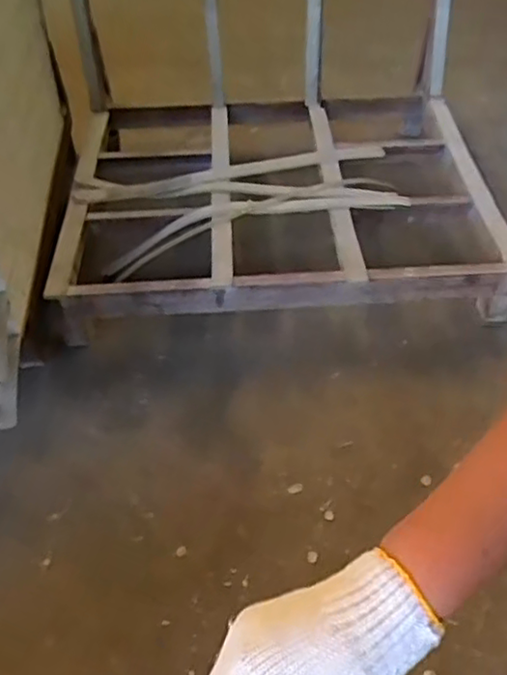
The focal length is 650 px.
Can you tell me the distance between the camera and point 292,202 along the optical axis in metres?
1.889

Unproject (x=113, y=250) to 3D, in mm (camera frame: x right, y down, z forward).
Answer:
(-416, -261, 1958)

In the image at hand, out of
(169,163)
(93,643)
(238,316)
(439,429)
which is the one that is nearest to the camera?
(93,643)

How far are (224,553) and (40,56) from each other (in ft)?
4.959

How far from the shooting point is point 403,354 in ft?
5.837

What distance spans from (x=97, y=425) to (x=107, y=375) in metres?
0.120

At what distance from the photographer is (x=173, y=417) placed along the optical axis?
1.562 metres

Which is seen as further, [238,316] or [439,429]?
[238,316]

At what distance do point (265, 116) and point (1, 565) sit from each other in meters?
1.741

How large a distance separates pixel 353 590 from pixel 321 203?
162.3 centimetres

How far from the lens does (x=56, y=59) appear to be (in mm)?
2114

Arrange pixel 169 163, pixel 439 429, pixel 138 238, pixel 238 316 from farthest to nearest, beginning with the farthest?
pixel 169 163 > pixel 138 238 > pixel 238 316 > pixel 439 429

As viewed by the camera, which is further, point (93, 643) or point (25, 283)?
point (25, 283)

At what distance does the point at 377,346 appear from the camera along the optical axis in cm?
174.3

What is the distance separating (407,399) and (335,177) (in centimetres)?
82.6

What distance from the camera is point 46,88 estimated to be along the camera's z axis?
6.534 ft

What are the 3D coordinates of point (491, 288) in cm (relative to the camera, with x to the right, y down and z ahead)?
(62.7, -12.9, 170.3)

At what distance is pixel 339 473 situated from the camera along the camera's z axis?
1489mm

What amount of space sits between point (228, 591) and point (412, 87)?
2.059 meters

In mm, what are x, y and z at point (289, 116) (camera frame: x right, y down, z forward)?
(132, -815, 2383)

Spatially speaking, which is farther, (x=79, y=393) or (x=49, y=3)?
(x=49, y=3)

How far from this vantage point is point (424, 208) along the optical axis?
6.421 ft

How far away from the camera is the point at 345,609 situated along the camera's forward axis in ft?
1.081
